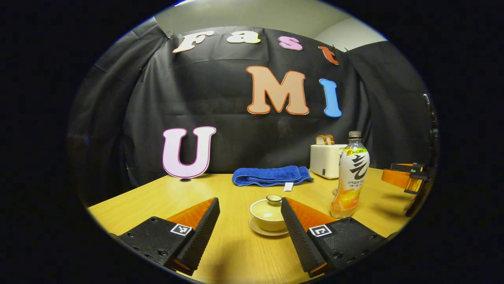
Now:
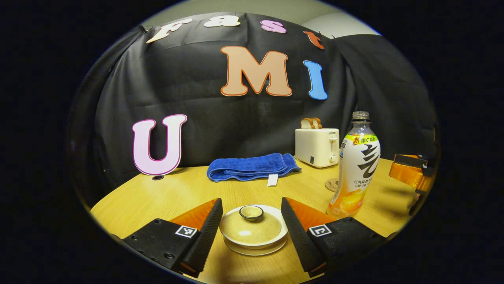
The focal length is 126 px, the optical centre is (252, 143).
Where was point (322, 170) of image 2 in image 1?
[332, 181]
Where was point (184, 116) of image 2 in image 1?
[213, 129]
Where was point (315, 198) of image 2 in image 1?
[323, 202]
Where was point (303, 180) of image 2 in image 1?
[314, 188]
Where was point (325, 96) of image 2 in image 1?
[339, 113]
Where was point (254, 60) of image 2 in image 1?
[276, 80]
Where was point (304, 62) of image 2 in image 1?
[320, 81]
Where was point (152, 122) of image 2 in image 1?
[184, 131]
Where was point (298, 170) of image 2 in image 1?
[311, 180]
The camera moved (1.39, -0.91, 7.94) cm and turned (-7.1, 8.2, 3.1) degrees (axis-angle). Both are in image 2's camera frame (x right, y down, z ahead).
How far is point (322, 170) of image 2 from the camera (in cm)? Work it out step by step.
In image 1: (332, 181)
Lens distortion: too large to triangulate
Estimated depth ~ 42.5 cm
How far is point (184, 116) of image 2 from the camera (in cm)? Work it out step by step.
In image 1: (213, 129)
Lens distortion: too large to triangulate
Estimated depth ~ 53.4 cm
